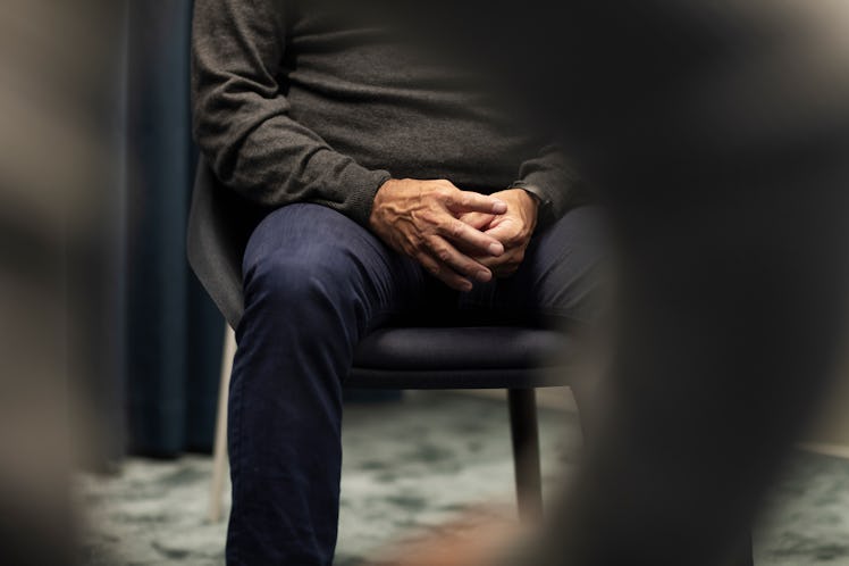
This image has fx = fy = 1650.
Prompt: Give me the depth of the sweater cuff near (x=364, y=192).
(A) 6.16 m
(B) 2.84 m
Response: (B) 2.84 m

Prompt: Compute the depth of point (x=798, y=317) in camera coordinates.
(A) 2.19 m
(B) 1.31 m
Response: (B) 1.31 m

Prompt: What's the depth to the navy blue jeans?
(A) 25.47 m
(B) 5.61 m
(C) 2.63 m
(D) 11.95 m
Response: (C) 2.63 m

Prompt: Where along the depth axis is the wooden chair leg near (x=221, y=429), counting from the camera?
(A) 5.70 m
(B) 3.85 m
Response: (B) 3.85 m

